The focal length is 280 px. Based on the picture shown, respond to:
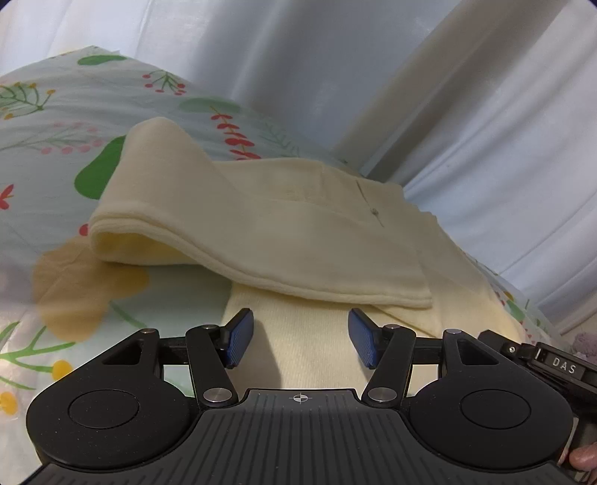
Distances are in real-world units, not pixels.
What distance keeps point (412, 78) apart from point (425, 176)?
172mm

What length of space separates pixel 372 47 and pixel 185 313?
0.360 m

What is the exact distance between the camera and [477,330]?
292 millimetres

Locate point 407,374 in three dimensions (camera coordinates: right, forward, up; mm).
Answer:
(31, 69, -36)

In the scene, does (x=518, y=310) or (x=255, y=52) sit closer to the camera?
(x=255, y=52)

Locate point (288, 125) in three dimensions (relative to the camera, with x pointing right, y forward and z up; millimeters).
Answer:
(-15, 385, 178)

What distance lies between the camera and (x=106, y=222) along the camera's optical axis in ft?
0.395

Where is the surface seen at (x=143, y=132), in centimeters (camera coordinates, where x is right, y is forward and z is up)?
(-11.1, 16.5, 8.1)

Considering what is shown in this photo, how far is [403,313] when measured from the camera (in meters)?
0.239

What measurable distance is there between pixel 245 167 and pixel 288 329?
0.165 metres

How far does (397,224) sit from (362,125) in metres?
0.150

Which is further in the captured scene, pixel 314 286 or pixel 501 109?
pixel 501 109

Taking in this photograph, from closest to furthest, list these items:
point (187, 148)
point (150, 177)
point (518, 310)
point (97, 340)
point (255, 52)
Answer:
point (97, 340) → point (150, 177) → point (187, 148) → point (255, 52) → point (518, 310)

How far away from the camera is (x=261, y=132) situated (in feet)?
1.066

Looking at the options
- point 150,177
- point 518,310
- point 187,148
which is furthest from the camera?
point 518,310

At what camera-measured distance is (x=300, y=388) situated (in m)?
0.152

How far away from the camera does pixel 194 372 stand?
70 mm

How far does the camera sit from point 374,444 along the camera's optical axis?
44 millimetres

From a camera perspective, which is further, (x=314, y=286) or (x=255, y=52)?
(x=255, y=52)

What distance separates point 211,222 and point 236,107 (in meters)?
0.233

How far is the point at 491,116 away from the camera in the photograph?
0.315m

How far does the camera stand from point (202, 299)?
168 millimetres

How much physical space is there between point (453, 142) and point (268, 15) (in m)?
0.332
